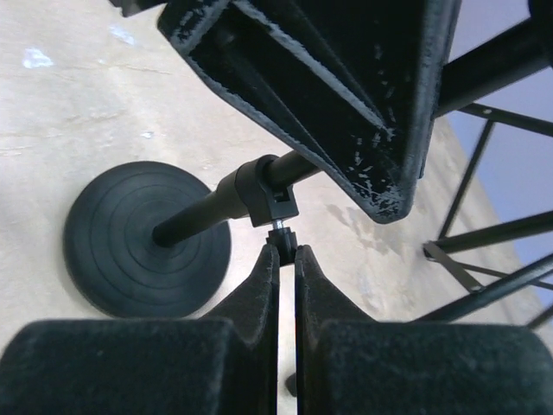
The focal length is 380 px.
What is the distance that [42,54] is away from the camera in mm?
265

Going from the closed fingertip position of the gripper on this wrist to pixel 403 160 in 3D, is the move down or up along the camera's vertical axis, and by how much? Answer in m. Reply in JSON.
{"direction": "up", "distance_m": 0.031}

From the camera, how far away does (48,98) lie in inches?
10.17

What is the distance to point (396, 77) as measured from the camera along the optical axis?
87mm

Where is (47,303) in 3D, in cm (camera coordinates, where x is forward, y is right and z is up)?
(22.3, -13.4, -5.6)

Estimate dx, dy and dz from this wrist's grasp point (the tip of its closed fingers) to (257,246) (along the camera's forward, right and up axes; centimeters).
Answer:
(16.7, -2.0, -1.5)

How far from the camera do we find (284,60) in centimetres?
9.7

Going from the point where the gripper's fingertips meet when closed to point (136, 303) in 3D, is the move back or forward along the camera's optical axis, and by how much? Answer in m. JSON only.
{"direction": "forward", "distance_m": 0.087}

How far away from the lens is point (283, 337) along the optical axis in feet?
0.305

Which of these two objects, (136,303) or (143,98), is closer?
(136,303)

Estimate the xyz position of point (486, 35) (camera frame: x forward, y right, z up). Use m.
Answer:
(0.540, 0.310, 0.253)

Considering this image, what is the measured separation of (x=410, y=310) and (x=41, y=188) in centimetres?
35.8

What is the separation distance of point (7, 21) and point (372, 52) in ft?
0.919

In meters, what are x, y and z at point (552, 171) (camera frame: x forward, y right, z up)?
(0.545, 0.416, 0.054)

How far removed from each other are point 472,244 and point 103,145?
352 mm

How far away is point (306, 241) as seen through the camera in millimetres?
349

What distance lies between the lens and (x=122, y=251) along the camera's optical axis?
240 millimetres

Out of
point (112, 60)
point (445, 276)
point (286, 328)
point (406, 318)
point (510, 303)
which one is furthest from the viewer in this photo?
point (510, 303)

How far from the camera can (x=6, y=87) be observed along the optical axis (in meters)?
0.245

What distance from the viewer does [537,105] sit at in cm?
52.9

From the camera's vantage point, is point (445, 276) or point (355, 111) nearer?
point (355, 111)

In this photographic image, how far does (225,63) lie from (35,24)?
24.8cm

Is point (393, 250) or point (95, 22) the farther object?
point (393, 250)

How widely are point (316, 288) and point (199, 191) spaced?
0.202m

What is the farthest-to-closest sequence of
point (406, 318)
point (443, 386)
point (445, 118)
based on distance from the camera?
point (445, 118) > point (406, 318) > point (443, 386)

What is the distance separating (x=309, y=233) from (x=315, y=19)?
0.277 metres

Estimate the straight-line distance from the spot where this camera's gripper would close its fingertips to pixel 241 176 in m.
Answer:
0.035
